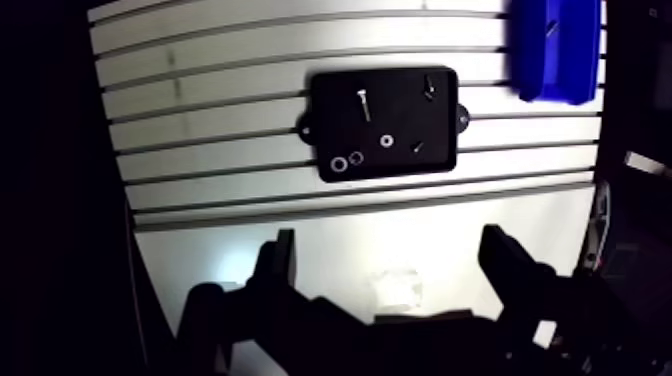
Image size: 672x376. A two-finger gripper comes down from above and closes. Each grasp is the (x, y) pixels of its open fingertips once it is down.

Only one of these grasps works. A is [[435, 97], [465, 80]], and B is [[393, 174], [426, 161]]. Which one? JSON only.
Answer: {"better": "A", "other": "too_narrow"}

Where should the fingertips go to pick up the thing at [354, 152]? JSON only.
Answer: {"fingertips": [[386, 157], [386, 181]]}

